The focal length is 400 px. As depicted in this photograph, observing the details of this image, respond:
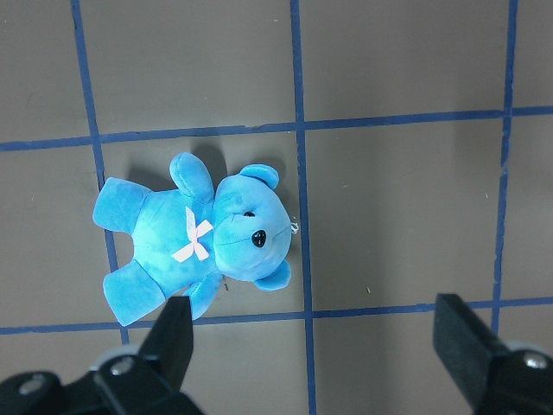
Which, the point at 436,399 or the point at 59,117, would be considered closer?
the point at 59,117

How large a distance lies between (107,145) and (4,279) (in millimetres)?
214

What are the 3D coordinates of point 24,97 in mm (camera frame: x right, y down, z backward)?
(-295, -126, -459)

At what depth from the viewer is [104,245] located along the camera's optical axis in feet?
1.587

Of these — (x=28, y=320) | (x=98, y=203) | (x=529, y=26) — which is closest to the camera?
(x=98, y=203)

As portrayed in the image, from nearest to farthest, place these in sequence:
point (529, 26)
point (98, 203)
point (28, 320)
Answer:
point (98, 203)
point (529, 26)
point (28, 320)

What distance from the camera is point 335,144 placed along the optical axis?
0.467m

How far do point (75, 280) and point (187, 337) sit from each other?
42.2 centimetres

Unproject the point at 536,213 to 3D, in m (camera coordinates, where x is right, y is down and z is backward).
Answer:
(0.308, 0.008, -0.479)

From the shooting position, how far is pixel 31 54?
452mm

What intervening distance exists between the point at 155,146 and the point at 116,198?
8.1cm

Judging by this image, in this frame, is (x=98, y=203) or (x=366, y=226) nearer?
(x=98, y=203)

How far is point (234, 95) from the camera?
1.504ft

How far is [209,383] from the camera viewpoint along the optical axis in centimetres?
51.0

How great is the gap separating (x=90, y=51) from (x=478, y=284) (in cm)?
53.4

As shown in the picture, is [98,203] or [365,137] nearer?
[98,203]

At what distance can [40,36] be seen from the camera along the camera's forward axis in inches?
17.69

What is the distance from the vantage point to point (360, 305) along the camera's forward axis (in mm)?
496

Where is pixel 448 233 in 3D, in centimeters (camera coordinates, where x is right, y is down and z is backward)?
(20.3, 3.3, -48.3)

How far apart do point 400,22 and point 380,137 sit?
12.8 cm

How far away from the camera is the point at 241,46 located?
0.451 metres

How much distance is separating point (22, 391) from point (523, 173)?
0.522m

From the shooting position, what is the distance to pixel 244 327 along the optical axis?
499mm
